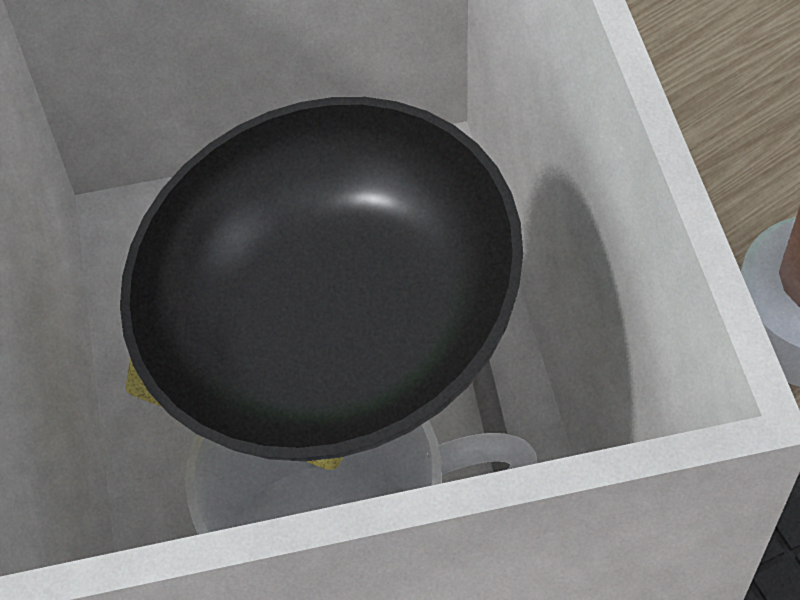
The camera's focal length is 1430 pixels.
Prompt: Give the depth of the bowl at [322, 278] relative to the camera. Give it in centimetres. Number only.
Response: 44.0

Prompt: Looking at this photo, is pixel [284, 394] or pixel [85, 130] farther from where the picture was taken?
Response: pixel [85, 130]

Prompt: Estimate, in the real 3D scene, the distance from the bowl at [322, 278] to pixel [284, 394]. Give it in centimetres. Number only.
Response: 4.0

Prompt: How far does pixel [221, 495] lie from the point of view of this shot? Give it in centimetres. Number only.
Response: 52.0

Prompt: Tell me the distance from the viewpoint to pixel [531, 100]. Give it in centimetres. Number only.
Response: 50.9

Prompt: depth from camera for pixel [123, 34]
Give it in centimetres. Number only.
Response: 57.1

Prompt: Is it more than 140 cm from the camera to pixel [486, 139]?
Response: No

